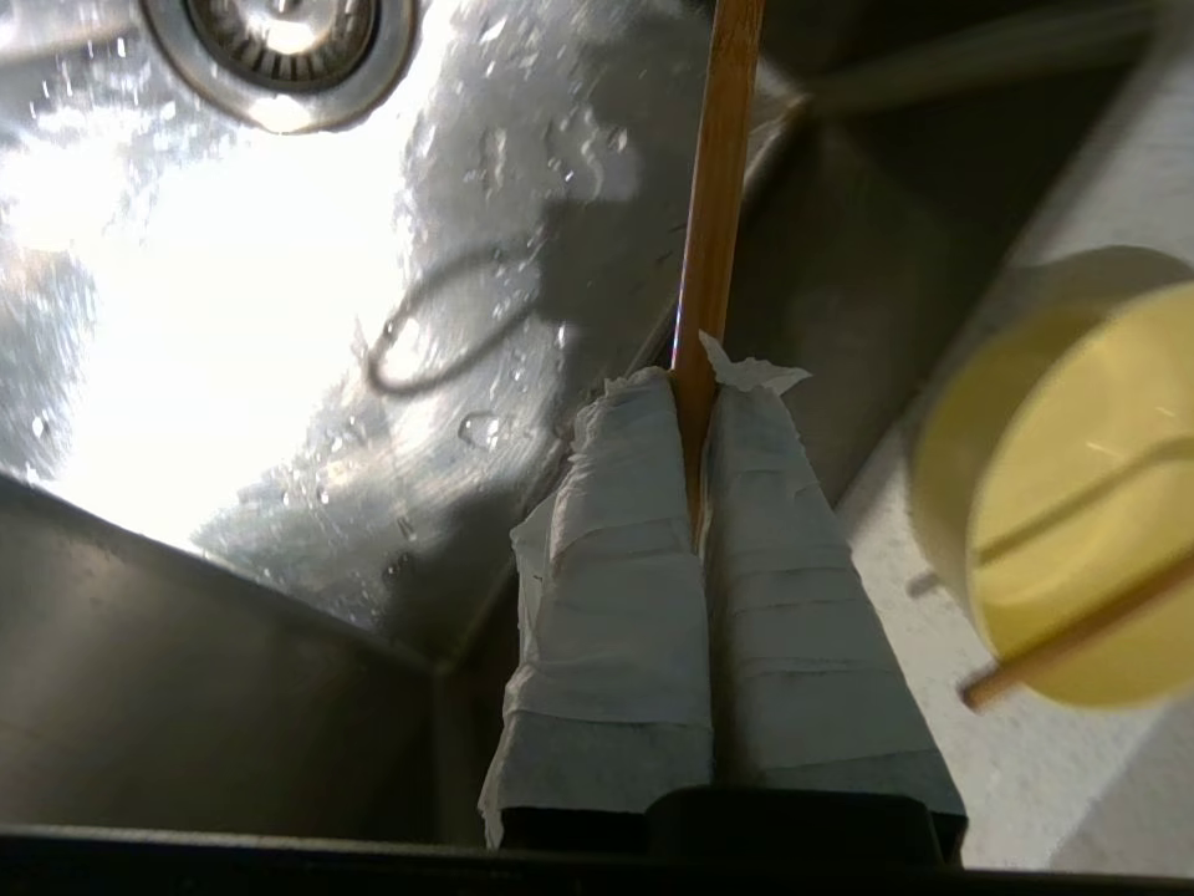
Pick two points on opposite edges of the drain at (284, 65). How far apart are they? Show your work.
Actual span ≈ 10.0 cm
Opposite edges: (174, 65), (402, 65)
Span in pixels = 402 − 174 = 228 px
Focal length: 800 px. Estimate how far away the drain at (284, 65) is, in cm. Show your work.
Distance = focal length × actual span / span in pixels = 800 × 10.0 / 228 = 35.1 cm
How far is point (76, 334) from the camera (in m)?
0.376
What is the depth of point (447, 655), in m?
0.456
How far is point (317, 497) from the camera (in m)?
0.421
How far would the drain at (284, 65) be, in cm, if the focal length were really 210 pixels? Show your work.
Distance = focal length × actual span / span in pixels = 210 × 10.0 / 228 = 9.2 cm
